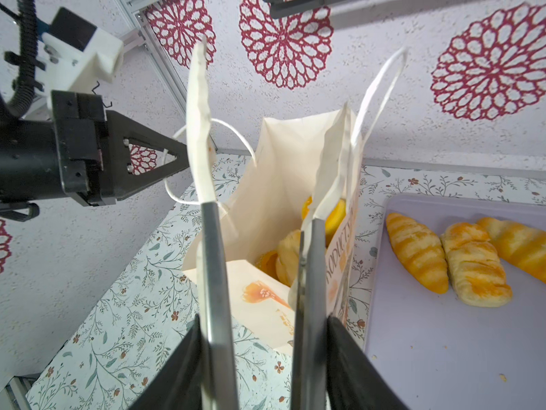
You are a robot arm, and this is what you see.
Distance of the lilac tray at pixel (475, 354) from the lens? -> The lilac tray at pixel (475, 354) sits about 302mm away.
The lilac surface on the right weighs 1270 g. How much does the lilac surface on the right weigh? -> 1270 g
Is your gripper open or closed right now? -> Your gripper is open.
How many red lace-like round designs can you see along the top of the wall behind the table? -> There are three of them along the top of the wall.
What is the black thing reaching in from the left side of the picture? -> Another robot gripper
